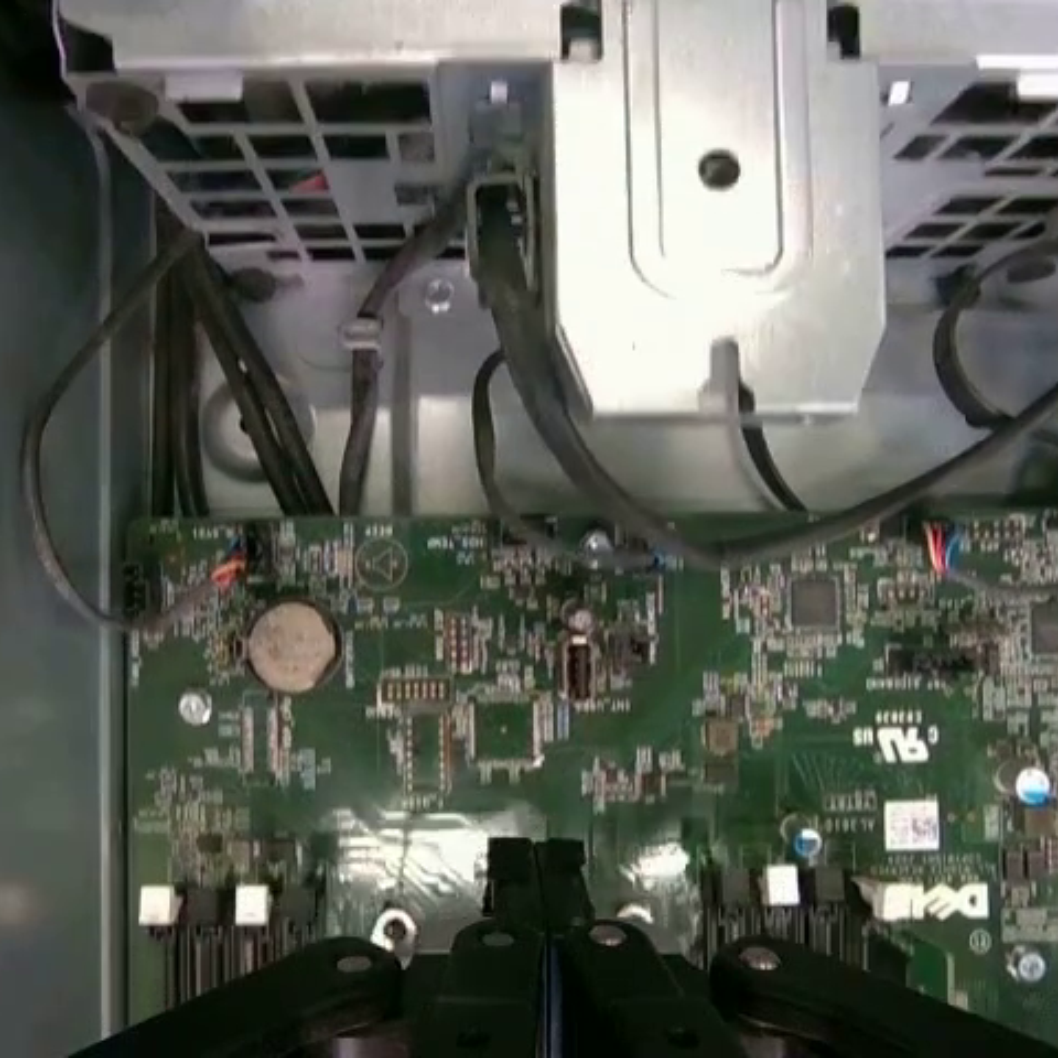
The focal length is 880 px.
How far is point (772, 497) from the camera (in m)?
0.219
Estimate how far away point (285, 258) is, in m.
0.210
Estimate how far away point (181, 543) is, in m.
0.206
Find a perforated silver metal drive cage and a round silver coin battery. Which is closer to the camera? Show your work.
Perforated silver metal drive cage: pixel (713, 197), depth ~ 12.6 cm
Round silver coin battery: pixel (289, 642), depth ~ 19.9 cm
Compare the depths: 12.6 < 19.9
Closer: perforated silver metal drive cage
